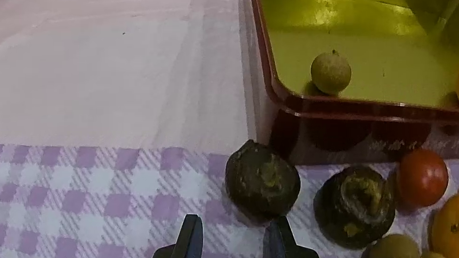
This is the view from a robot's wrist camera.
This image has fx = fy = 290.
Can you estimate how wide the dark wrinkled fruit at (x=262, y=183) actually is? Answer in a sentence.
I'd estimate 3.5 cm.
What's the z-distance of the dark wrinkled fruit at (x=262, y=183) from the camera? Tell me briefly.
Maybe 12.1 cm.
